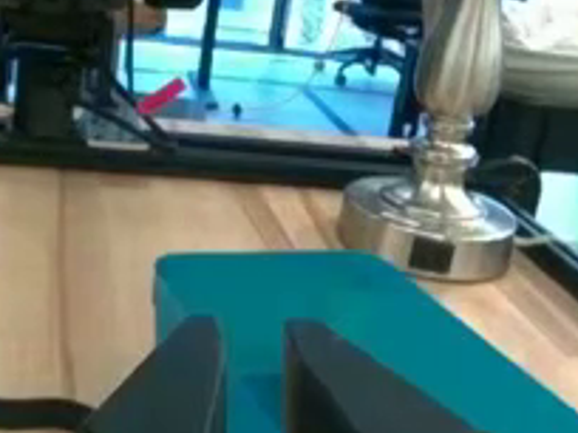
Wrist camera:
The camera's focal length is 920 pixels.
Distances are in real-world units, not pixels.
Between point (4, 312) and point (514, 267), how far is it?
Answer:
379mm
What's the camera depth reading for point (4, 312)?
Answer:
497mm
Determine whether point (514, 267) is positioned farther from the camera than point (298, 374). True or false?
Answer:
true
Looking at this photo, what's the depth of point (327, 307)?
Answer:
487mm
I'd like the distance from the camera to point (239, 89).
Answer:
4532mm
